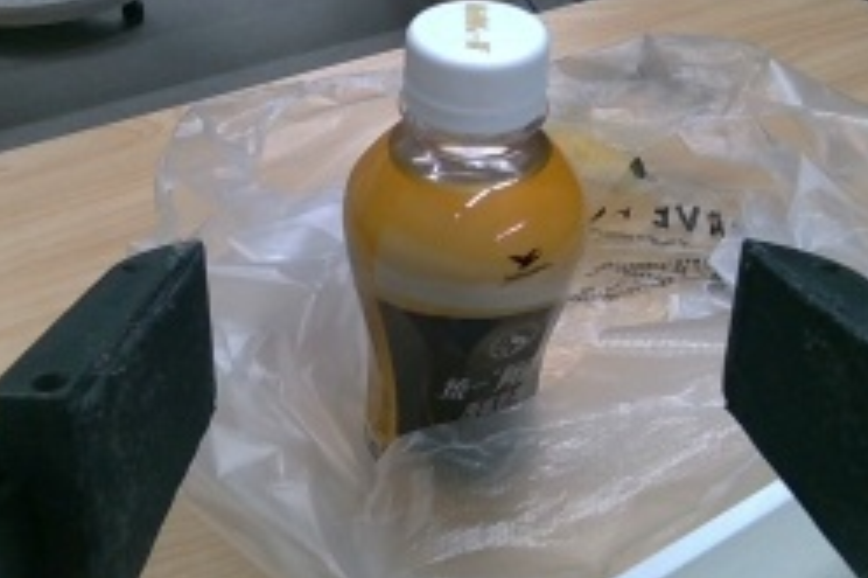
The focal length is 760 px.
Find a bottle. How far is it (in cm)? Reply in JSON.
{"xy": [467, 225], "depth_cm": 16.1}
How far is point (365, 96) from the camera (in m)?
0.297
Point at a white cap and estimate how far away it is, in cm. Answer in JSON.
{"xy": [477, 40], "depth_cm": 15.2}
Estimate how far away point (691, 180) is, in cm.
33.4
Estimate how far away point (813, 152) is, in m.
0.305
